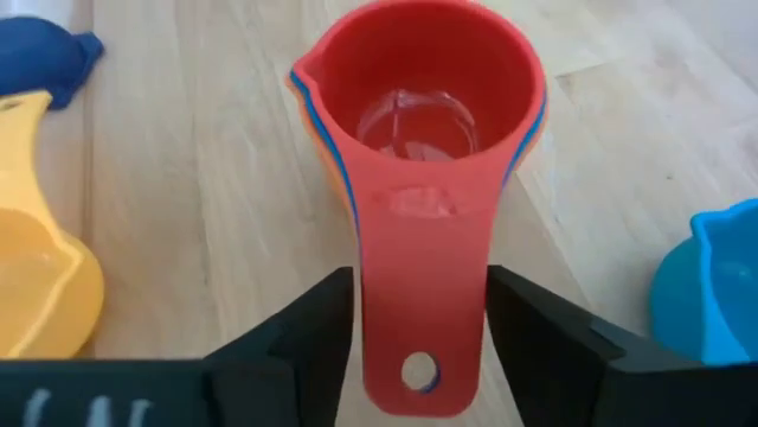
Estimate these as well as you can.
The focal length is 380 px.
> find the forward offset of the red cup seen at (419, 72) from the fingertips along the gripper's axis
[cm]
about 5.1 cm
> Up or down from the gripper's aim in the wrist cam: how far to the red cup seen at (419, 72), in cm?
up by 5.5 cm
> how far left-right is the red cup seen at (419, 72) relative to the hand
[cm]
right by 0.3 cm
